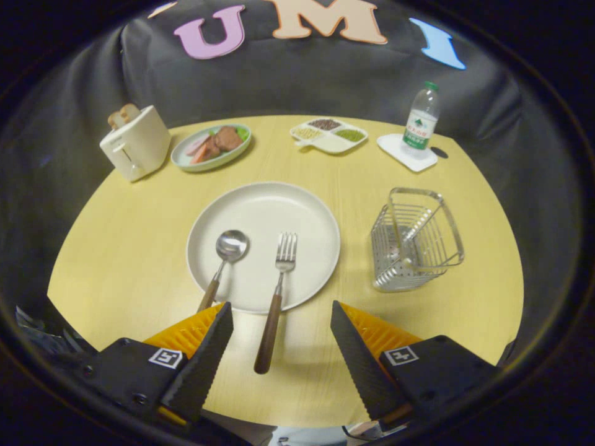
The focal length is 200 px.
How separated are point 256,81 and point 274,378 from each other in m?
0.879

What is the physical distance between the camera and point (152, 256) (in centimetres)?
25.8

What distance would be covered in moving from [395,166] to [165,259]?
479 mm

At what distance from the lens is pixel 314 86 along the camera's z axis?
541 mm

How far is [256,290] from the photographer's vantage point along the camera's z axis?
0.228 metres

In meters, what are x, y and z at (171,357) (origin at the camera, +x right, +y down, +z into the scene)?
(-0.052, 0.065, 0.055)

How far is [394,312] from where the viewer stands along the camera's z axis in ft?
0.681

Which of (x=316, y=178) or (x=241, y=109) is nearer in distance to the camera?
(x=316, y=178)

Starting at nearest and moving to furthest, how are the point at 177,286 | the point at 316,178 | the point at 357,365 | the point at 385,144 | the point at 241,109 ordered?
the point at 357,365
the point at 177,286
the point at 316,178
the point at 385,144
the point at 241,109

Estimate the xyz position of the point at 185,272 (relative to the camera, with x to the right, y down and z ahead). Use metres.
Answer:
(-0.158, 0.080, 0.248)

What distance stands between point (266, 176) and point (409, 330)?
1.213 ft

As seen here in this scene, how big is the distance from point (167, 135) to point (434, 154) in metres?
0.765

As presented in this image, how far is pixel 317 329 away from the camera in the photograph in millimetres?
203

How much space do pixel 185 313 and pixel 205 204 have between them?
0.700ft

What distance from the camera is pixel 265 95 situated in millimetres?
599

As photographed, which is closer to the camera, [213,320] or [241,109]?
[213,320]

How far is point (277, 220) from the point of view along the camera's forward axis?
294 millimetres

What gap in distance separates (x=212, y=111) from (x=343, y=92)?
52.5cm

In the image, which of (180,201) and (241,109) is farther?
(241,109)

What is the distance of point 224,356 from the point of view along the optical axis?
175mm

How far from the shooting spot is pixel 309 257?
25.5cm

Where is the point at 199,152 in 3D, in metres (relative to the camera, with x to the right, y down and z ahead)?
(-0.223, -0.190, 0.405)

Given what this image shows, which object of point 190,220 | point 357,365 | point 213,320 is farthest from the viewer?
point 190,220
